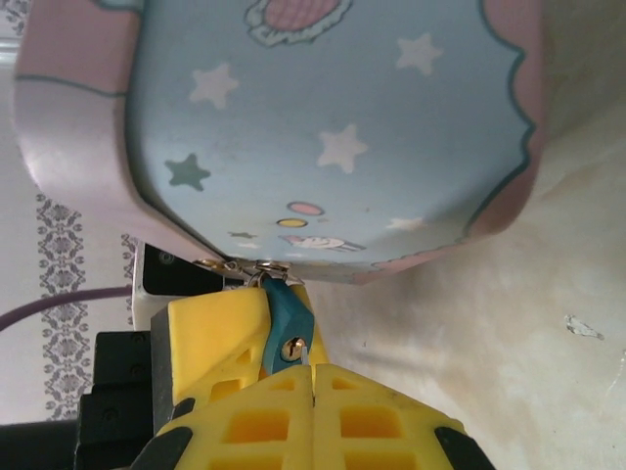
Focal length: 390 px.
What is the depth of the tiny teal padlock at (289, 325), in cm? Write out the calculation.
Physical size ≈ 1.3 cm
Edge pixels: (271, 325), (314, 325)
Apparent size = 314 - 271 = 43 px
Distance = focal length * physical size / apparent size = 390 * 1.3 / 43 = 11.8 cm
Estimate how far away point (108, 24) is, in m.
0.055
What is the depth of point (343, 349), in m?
0.330
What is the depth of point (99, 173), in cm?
6.4
